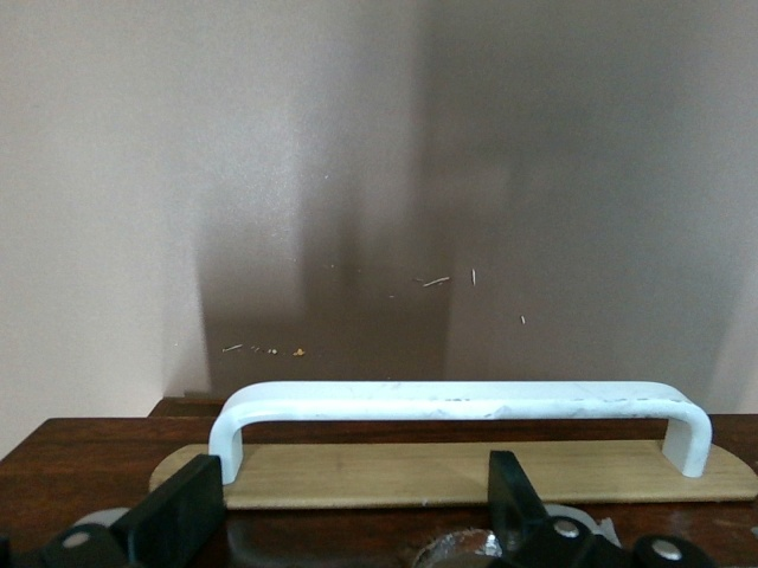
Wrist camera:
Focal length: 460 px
Prompt: Should you shift left or right to be lined up with the white handle?
Response: left

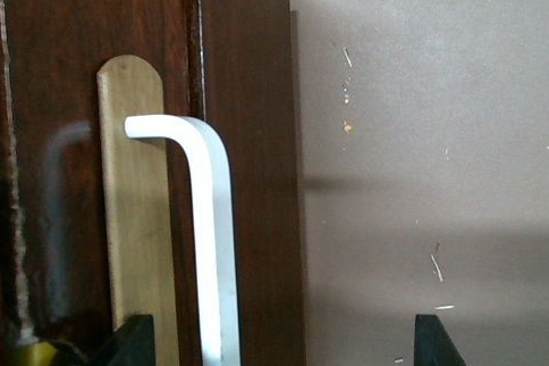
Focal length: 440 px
Prompt: Should you shift left or right to be lined up with the white handle?
Response: left

